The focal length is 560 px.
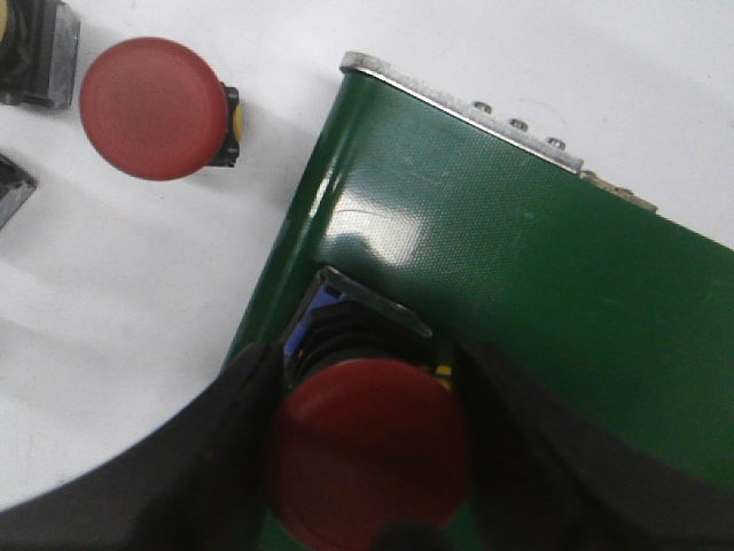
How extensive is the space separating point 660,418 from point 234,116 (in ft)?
0.592

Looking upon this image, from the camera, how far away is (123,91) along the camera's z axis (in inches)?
5.98

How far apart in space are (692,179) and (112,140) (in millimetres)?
248

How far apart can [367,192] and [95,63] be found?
82mm

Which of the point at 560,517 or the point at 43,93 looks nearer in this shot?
the point at 560,517

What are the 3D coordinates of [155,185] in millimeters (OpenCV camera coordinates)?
(-85, -26, 227)

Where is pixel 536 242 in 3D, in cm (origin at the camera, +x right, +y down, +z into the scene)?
(5.4, -0.2, 18.2)

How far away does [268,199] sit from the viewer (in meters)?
0.235

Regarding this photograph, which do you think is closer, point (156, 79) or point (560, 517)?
point (560, 517)

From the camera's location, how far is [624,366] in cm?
19.4

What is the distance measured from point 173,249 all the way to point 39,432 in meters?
0.093

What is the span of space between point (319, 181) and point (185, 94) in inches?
1.76

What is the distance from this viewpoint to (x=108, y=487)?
68mm

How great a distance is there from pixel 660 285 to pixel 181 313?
182 mm

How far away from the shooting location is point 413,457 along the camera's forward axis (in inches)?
3.97

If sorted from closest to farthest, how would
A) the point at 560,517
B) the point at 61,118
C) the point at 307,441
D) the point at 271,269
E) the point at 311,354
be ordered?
the point at 560,517 → the point at 307,441 → the point at 311,354 → the point at 271,269 → the point at 61,118

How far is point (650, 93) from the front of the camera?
25.7 centimetres

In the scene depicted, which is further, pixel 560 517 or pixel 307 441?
pixel 307 441

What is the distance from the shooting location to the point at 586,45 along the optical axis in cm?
24.9

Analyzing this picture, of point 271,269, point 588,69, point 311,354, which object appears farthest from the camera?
point 588,69

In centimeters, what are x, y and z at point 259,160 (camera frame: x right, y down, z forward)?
(-4.5, -3.7, 23.2)

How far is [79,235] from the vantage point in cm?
22.4

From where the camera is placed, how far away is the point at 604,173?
0.848 ft
